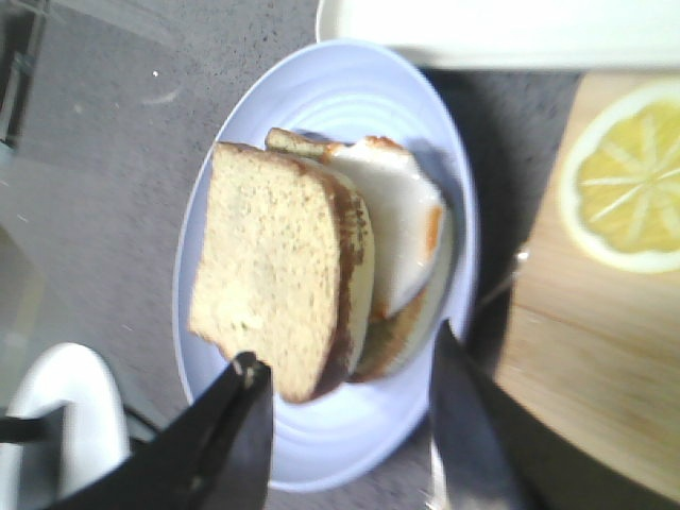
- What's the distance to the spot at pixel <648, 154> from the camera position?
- 156 millimetres
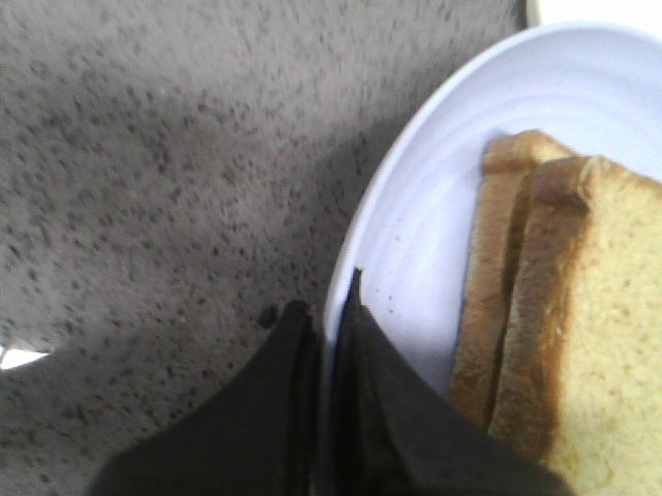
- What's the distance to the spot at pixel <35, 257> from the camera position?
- 133 millimetres
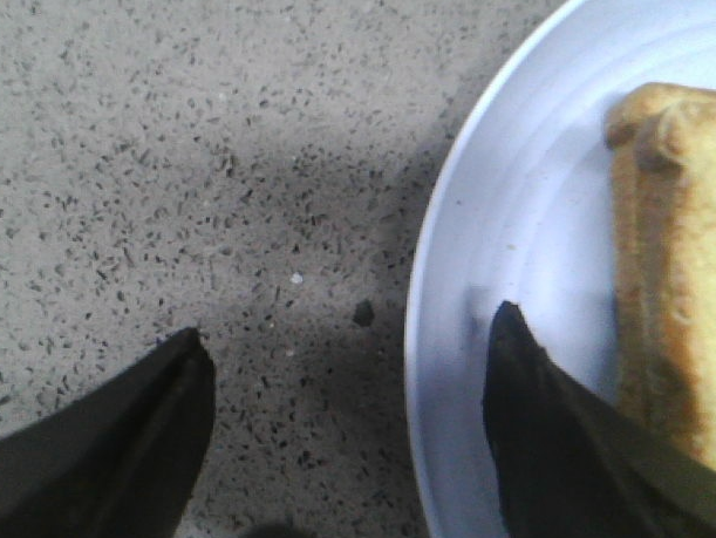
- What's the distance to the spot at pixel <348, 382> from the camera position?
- 150 millimetres
